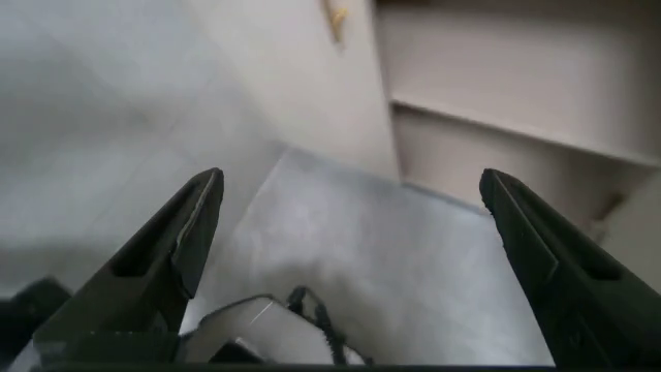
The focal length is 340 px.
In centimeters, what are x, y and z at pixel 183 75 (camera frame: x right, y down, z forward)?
(-31.2, -23.2, 71.4)

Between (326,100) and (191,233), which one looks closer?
(191,233)

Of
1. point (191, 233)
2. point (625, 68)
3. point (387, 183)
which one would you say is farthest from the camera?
point (387, 183)

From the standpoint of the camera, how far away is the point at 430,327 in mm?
760

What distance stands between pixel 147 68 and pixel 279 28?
0.30m

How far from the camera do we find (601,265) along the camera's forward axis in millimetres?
80

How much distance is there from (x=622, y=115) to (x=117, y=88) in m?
0.82

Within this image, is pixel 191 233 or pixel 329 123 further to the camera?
pixel 329 123

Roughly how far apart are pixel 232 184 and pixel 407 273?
530 millimetres

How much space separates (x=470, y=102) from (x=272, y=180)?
672 millimetres

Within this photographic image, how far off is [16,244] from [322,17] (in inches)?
25.72

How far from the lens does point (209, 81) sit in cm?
76.9

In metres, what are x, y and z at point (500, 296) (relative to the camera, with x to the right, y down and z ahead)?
(0.379, 0.247, 0.747)

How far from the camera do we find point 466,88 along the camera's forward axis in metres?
0.56

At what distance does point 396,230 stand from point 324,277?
222mm

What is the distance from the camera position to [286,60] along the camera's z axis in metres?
0.61

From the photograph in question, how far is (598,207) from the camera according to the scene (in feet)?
1.88

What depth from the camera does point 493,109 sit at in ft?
1.72

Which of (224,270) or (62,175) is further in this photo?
(224,270)

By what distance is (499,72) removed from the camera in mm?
555

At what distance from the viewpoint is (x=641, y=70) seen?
1.593 ft

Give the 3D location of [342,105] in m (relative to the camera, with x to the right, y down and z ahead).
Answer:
(0.024, -0.154, 0.655)

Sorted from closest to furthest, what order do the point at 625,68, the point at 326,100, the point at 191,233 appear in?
the point at 191,233
the point at 625,68
the point at 326,100
